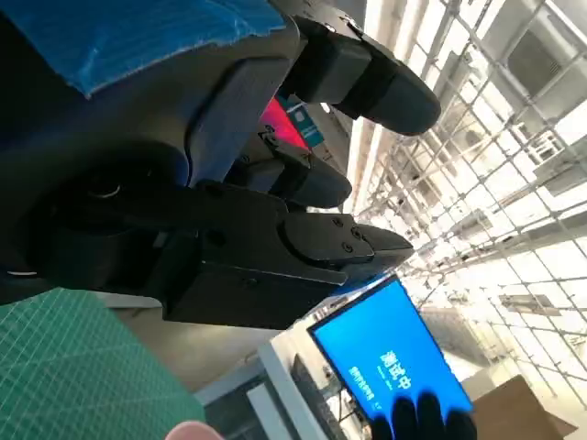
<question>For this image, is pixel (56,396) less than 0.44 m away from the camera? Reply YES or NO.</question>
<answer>YES</answer>
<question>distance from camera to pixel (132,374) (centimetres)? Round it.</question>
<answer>43 cm or so.</answer>
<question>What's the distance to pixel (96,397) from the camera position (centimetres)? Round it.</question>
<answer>The camera is 36 cm from pixel (96,397).</answer>
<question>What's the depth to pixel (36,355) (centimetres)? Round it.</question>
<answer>Roughly 32 cm from the viewpoint.</answer>
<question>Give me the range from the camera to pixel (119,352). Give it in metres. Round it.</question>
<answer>0.43 m from the camera.</answer>
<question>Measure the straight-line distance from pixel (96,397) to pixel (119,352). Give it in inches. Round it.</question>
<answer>That's roughly 3 in.</answer>
